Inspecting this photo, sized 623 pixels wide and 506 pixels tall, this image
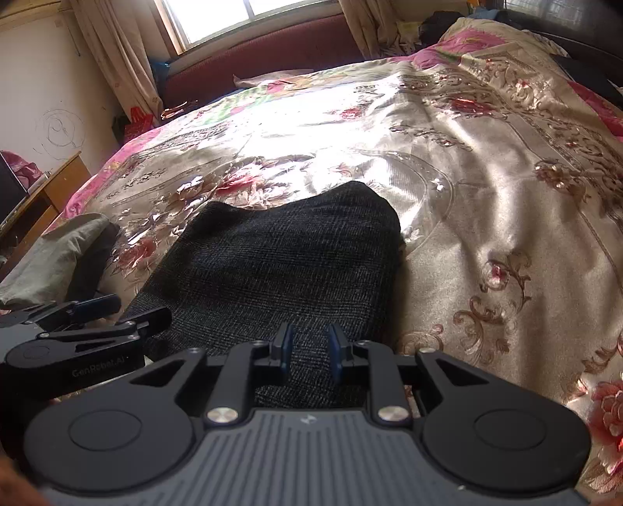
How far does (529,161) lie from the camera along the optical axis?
0.30 metres

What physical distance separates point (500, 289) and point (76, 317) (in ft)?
1.18

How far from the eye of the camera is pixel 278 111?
28.48 inches

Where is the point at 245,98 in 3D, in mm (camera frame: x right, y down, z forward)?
(-248, -660, 1018)

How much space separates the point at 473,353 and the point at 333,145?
0.42 meters

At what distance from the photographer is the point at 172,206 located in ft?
1.64

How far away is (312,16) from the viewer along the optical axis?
1.62 metres

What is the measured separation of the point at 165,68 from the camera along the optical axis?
188.6cm

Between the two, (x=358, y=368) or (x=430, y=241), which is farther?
(x=430, y=241)

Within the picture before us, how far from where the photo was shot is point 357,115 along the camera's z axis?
0.57 meters

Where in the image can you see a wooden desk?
(35, 194)

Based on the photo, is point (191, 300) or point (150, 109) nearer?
point (191, 300)

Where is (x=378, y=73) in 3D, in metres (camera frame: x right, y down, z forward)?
(0.227, -0.608, 0.769)

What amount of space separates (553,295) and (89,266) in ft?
1.97

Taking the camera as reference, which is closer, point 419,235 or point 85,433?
point 85,433

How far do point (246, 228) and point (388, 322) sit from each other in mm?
169

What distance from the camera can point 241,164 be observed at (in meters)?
0.52

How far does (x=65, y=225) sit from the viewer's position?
1.360 feet
